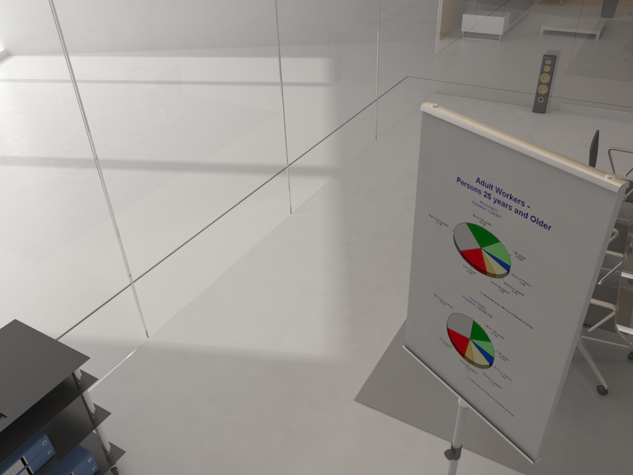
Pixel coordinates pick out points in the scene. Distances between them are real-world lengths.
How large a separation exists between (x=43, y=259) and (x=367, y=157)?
3.93 m

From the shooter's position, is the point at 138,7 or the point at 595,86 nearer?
the point at 138,7

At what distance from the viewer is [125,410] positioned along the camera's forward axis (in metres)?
3.36

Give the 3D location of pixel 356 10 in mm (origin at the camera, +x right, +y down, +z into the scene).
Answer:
(390, -2186, 5275)

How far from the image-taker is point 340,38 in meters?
5.14

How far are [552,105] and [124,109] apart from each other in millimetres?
5787

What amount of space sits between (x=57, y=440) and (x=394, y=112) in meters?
5.32

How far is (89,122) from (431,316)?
2.11 m

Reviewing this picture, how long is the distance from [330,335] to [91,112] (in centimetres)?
208

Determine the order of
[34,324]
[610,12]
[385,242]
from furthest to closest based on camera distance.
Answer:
[610,12] → [385,242] → [34,324]

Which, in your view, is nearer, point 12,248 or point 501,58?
point 12,248

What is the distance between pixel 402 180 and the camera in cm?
568

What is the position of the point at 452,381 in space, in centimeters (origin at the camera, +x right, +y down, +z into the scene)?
(52, 55, 210)

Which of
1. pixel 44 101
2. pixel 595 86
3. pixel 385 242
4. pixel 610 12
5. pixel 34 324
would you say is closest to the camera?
pixel 44 101

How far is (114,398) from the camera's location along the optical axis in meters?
3.44

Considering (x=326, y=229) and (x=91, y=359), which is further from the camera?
(x=326, y=229)

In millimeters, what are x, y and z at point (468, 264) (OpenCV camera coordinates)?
(495, 88, 1789)

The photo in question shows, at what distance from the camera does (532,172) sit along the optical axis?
145cm

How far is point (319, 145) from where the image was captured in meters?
5.33

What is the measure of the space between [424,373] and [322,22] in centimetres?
310

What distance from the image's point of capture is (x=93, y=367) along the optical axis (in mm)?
3477

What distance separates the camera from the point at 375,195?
17.8ft

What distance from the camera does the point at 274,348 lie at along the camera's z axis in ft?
12.3
